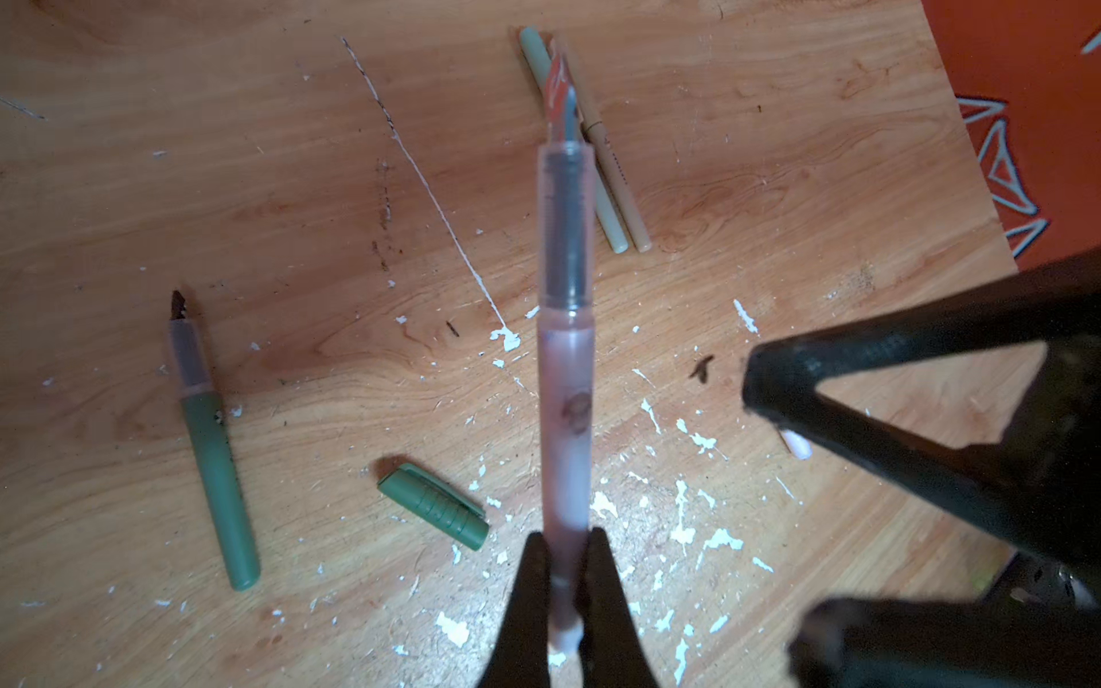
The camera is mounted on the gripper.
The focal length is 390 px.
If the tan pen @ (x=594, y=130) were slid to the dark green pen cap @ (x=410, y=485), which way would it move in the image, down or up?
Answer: down
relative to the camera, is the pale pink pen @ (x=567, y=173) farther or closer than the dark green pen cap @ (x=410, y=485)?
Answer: closer
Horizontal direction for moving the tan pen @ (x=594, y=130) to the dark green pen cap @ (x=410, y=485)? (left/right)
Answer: left
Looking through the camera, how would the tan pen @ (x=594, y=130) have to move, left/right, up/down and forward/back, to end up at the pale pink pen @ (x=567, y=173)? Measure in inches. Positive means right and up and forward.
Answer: (-0.8, -3.6, -6.9)
